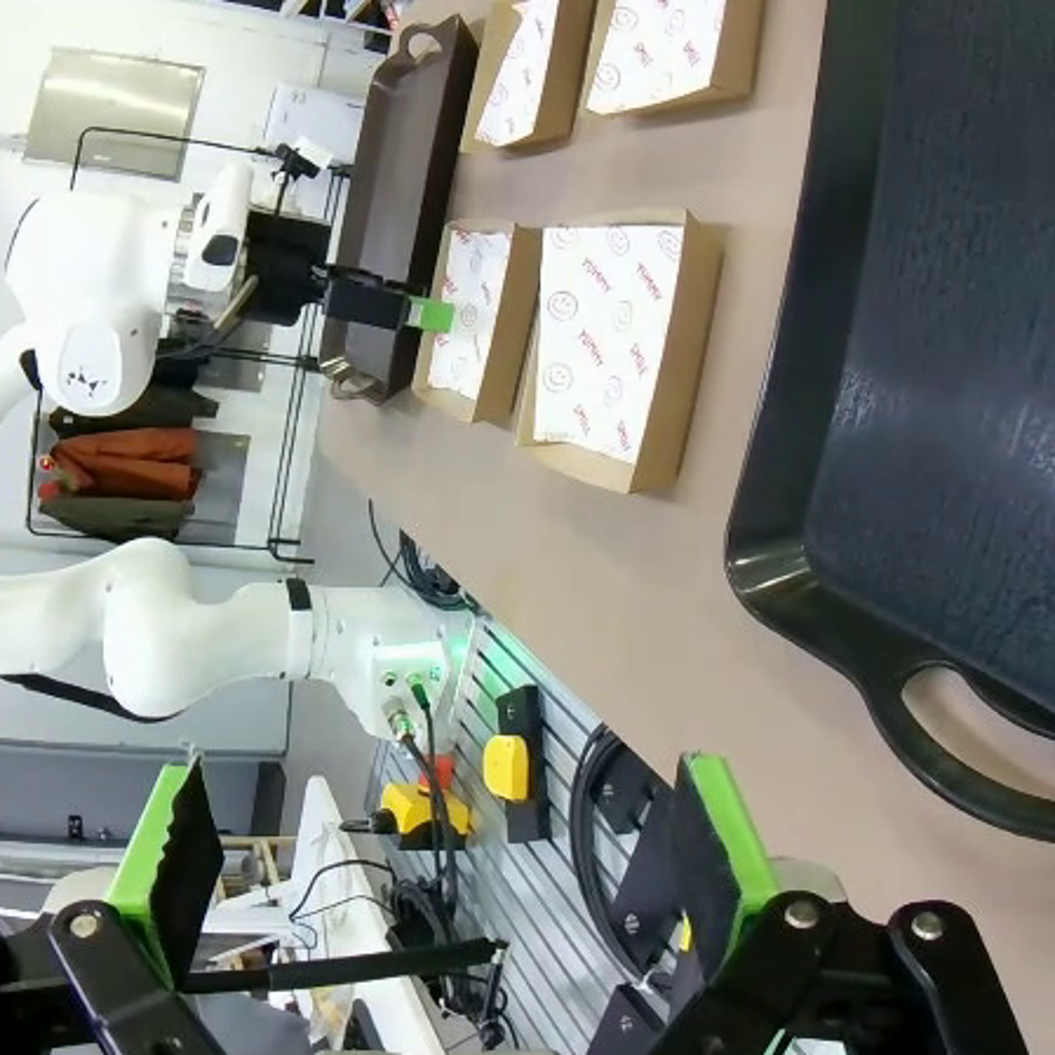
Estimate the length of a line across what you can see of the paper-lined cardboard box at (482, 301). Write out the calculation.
Physical size ≈ 15.0 cm
Endpoints: (459, 417), (499, 222)
Size in the image = √((499 − 459)² + (417 − 222)²) = 199 px
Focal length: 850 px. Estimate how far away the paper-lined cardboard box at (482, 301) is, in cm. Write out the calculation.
Distance from the camera = focal length × physical size / size in the image = 850 × 15.0 / 199 = 64.1 cm
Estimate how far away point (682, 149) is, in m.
0.428
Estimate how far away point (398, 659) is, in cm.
96.2
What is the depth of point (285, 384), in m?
4.296
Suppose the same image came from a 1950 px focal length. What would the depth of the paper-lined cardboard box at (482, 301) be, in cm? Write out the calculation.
Distance from the camera = focal length × physical size / size in the image = 1950 × 15.0 / 199 = 147.0 cm
